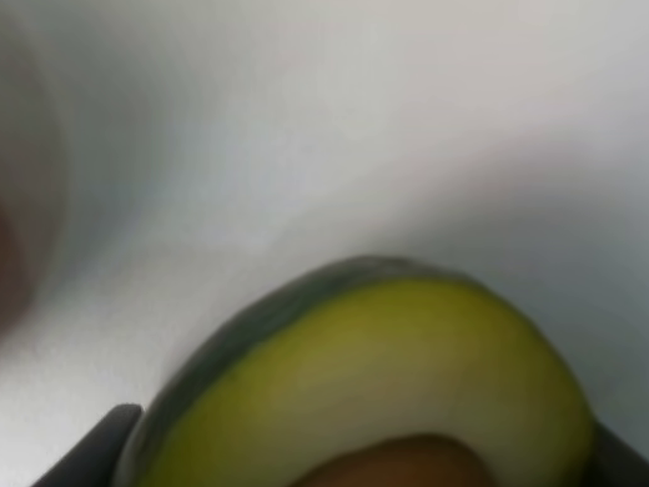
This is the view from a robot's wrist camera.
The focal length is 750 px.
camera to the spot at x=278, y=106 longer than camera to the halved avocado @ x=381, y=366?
yes
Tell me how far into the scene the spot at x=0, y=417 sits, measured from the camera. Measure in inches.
5.6 inches
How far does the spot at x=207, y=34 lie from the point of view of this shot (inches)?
4.9 inches
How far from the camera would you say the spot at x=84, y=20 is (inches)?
5.0 inches
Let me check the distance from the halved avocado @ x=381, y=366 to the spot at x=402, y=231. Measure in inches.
1.7 inches
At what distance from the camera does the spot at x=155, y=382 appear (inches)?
5.4 inches
